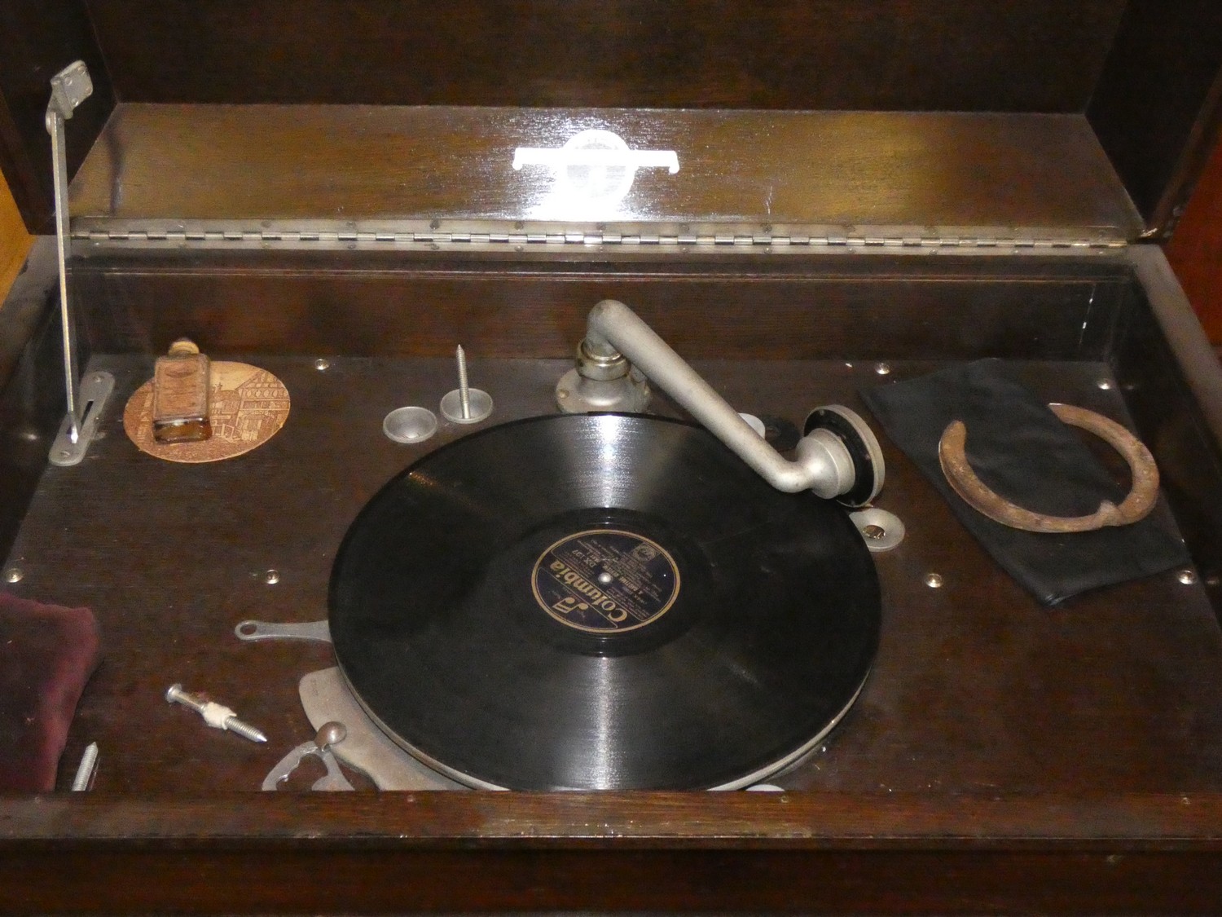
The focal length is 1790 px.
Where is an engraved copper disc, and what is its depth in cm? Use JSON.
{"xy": [229, 411], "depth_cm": 94.4}
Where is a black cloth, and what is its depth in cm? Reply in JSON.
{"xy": [1026, 479], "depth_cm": 90.6}
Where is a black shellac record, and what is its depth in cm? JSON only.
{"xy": [604, 610], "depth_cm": 82.5}
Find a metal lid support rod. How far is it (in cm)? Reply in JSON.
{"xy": [72, 384], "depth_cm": 91.7}
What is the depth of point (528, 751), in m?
0.76
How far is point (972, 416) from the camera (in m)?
0.94
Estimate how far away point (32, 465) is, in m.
0.89
